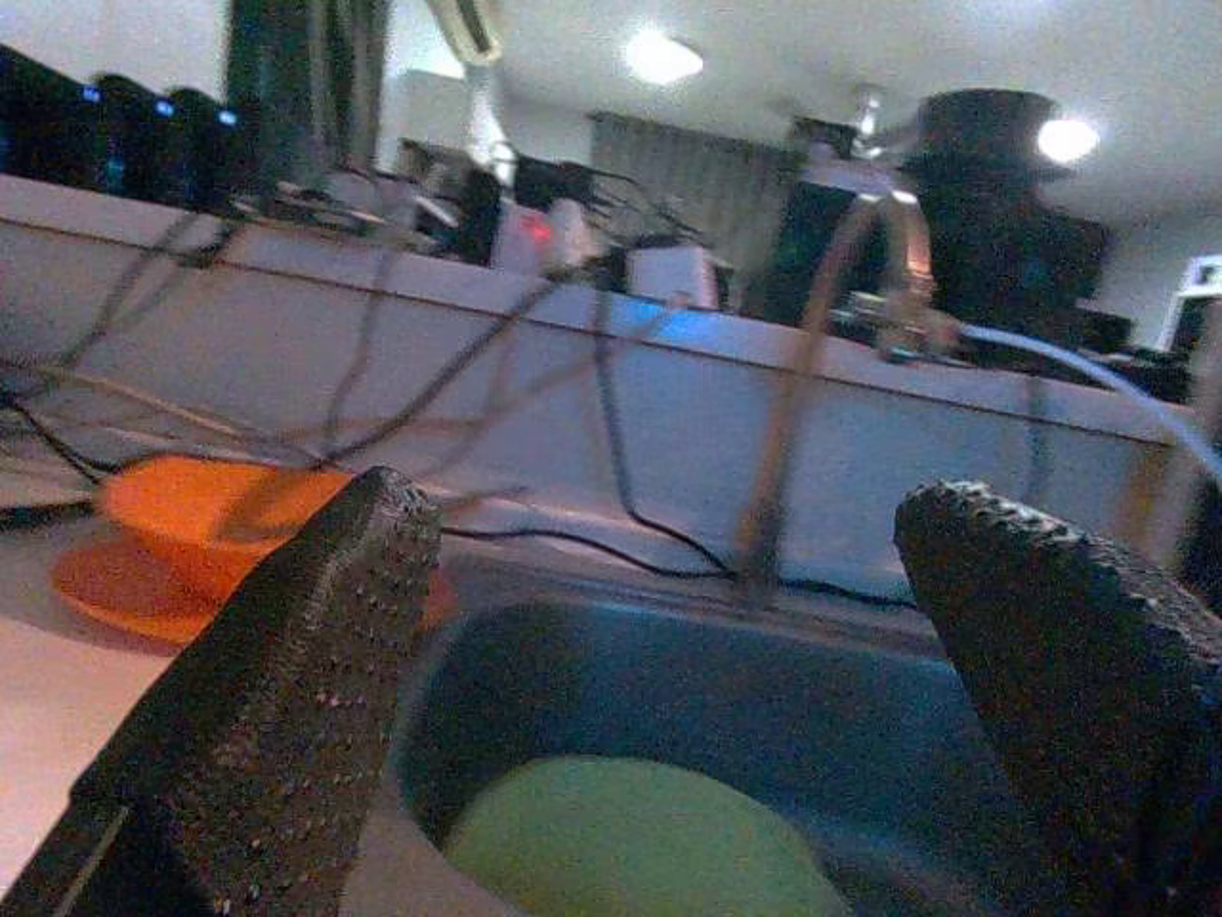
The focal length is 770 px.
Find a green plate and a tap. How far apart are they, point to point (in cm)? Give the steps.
Green plate: pixel (642, 841), depth ≈ 45.9 cm
Tap: pixel (907, 249), depth ≈ 45.1 cm
Difference across the image ≈ 38.5 cm
Depth difference = 45.9 - 45.1 = 0.8 cm
Total distance = √(difference across the image² + depth difference²) = √(38.5² + 0.8²) = 38.5 cm
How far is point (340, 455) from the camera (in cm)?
65.0
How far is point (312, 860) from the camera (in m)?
0.067
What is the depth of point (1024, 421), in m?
0.662
